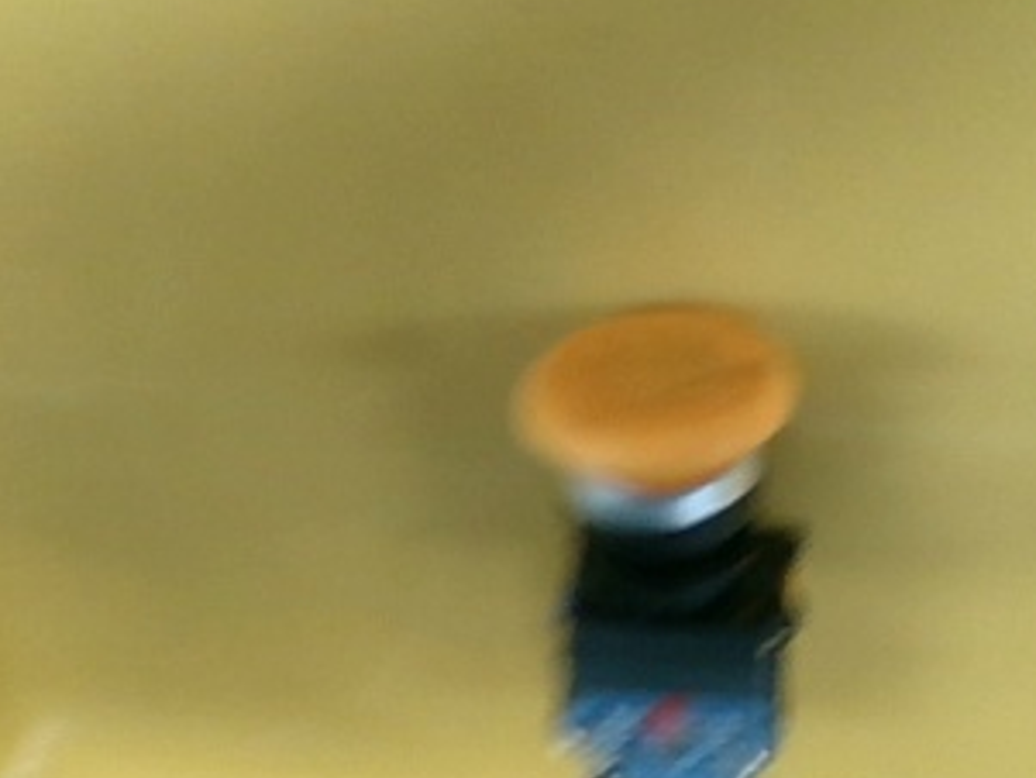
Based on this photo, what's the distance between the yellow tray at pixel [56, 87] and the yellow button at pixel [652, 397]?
About 4.2 in apart.

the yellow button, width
My estimate is 1.6 in.

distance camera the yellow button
7.8 in or so.

